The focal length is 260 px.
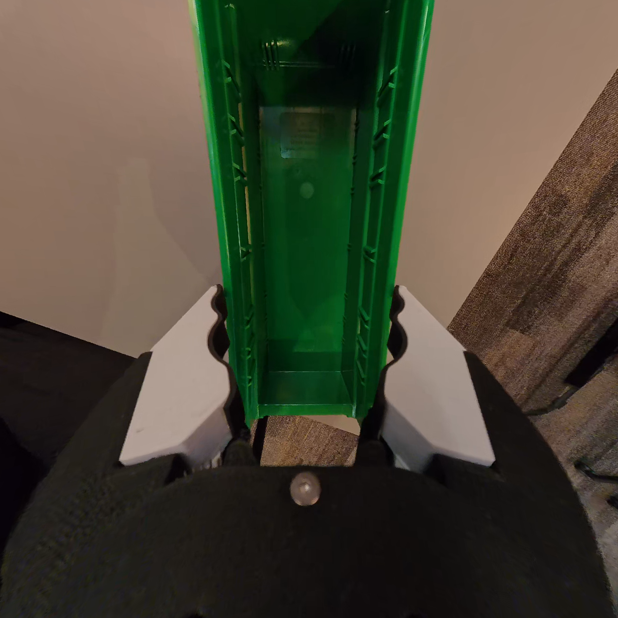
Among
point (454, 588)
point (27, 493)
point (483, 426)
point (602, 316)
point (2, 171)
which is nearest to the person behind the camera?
point (454, 588)

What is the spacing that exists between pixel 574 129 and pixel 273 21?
1.111 ft

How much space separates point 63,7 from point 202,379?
0.39 metres

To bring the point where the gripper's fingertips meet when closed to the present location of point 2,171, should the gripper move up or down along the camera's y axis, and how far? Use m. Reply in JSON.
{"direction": "up", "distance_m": 0.134}

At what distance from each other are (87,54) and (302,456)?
149.2 centimetres

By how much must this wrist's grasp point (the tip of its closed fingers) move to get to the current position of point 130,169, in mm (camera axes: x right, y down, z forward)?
(-196, -138, 132)

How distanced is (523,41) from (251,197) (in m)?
0.33

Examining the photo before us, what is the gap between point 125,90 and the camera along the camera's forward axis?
26.2cm

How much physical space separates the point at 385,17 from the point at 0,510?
651 millimetres

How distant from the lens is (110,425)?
6.4cm

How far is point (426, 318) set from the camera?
0.10 meters

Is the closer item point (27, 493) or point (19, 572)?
point (19, 572)

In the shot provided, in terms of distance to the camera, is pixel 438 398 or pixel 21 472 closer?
pixel 438 398

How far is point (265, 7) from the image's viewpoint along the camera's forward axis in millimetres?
144

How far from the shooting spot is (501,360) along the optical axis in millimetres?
1154

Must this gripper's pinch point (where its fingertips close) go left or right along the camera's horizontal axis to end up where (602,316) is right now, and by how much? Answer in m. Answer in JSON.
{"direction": "right", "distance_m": 1.238}

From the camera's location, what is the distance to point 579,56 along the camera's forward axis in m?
0.26

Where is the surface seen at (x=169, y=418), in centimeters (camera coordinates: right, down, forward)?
(-3.5, 2.8, 6.6)

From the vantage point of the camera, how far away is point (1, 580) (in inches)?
12.53

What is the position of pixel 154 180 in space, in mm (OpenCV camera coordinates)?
(-171, -143, 288)

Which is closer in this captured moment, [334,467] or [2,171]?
[334,467]

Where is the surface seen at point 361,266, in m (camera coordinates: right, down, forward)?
(0.040, -0.032, 0.194)

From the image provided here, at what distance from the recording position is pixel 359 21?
0.499ft

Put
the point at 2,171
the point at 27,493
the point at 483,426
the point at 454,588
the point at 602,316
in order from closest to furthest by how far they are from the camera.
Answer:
the point at 454,588
the point at 483,426
the point at 2,171
the point at 27,493
the point at 602,316

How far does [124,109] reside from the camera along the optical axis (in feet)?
0.88

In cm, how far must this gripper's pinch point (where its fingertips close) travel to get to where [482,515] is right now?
12.1

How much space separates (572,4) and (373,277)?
35.5cm
